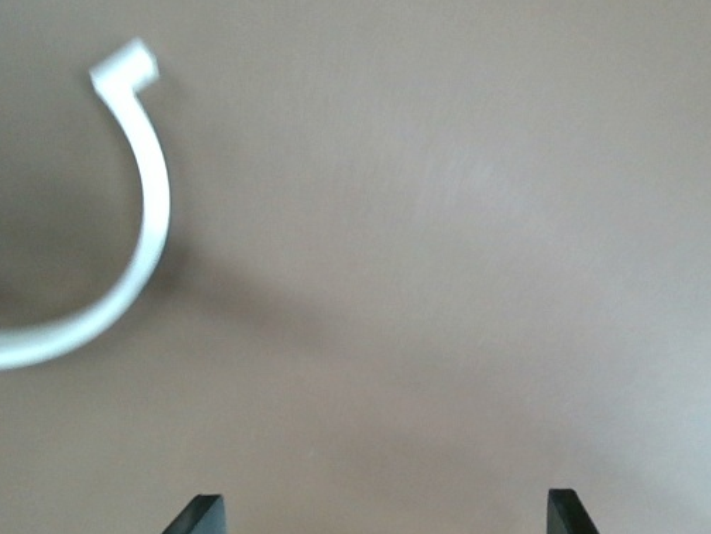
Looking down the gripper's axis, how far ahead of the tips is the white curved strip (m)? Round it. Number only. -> 0.08
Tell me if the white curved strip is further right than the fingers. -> No
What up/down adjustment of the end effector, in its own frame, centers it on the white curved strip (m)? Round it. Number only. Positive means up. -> 0.15
